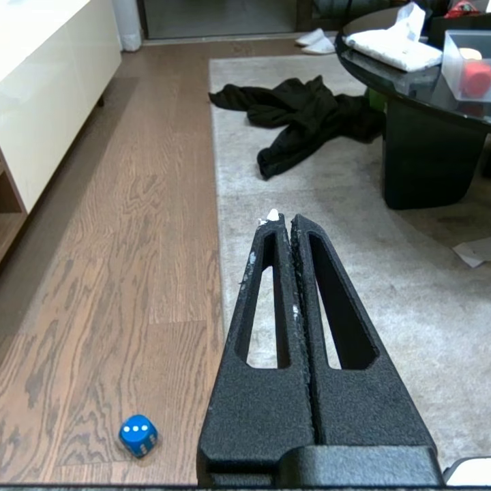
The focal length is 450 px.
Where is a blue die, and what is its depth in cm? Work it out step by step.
Location: (139, 435)
Edges: (125, 421), (153, 449)
Span in pixels = √((153 - 125)² + (449 - 421)²) = 40 px
Physical span ≈ 6.8 cm
Depth = focal length × physical span / span in pixels = 450 × 6.8 / 40 = 76.5 cm
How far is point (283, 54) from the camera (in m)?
2.306
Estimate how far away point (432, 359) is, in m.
0.877
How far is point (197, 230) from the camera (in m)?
1.201
